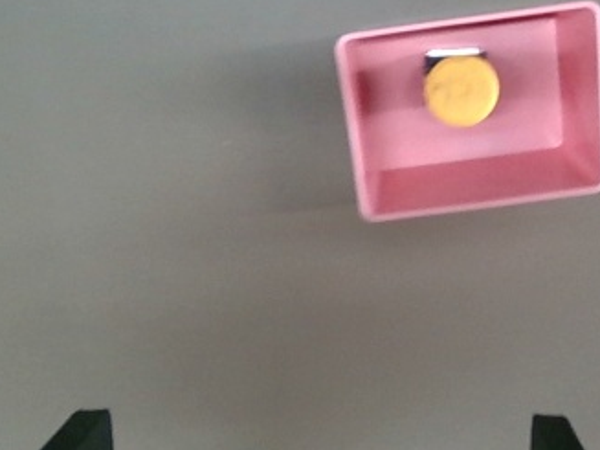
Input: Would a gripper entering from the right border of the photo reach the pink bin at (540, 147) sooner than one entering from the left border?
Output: Yes.
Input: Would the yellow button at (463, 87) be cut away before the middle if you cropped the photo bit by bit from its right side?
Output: Yes.
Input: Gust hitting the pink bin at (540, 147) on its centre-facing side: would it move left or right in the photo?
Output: Right.
